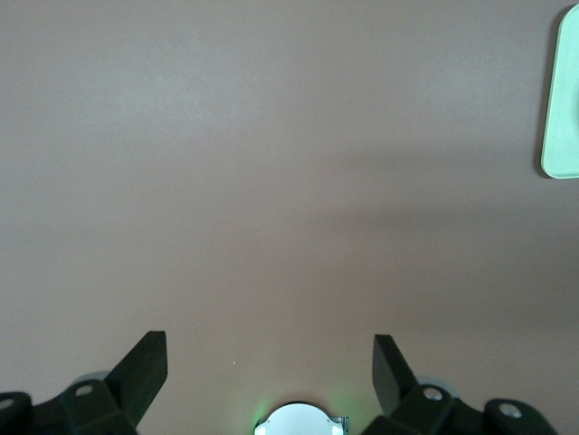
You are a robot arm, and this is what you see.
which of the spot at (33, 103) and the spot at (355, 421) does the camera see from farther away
the spot at (355, 421)
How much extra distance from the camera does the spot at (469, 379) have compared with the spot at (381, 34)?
about 159 millimeters
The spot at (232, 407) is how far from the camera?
about 731 millimeters
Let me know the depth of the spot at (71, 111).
about 579 millimeters
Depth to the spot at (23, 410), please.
about 100 millimeters
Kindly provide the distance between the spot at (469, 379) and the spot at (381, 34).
about 666 millimeters
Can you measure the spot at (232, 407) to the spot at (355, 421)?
about 259 millimeters
